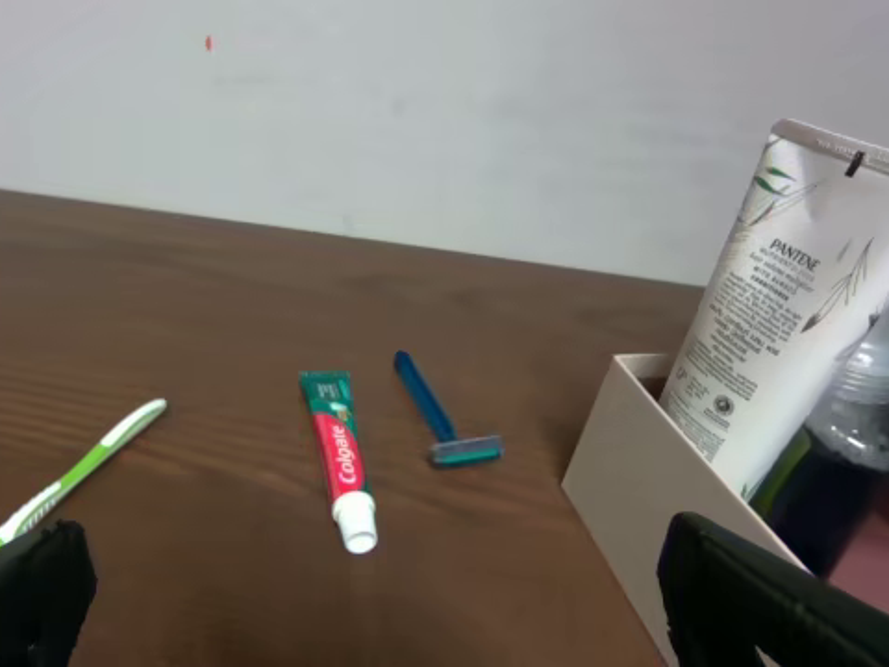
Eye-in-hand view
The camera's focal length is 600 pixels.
For someone being photographed and looking back at this camera, is the white lotion tube on their right or left? Answer: Left.
Would the white lotion tube be on the right or left hand side of a person facing the camera head-on? Answer: Left.
